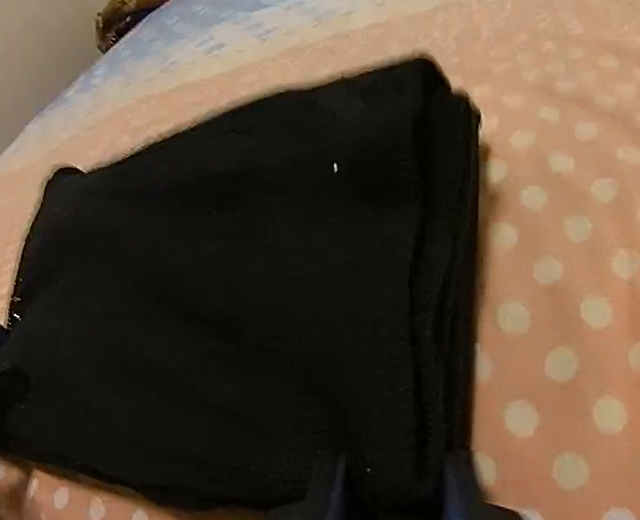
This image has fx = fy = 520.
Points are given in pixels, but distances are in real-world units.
| point-to-point distance point x=231, y=237–point x=177, y=251 | 25 millimetres |
| camera depth of point x=54, y=43 | 1828 millimetres |
| sensor-to-point x=96, y=220 distance | 230 millimetres |
| point x=177, y=251 camera distance | 195 millimetres |
| point x=383, y=113 distance to camera | 174 millimetres |
| depth of point x=573, y=21 | 263 millimetres |
| direct distance point x=383, y=113–point x=388, y=268 | 59 millimetres |
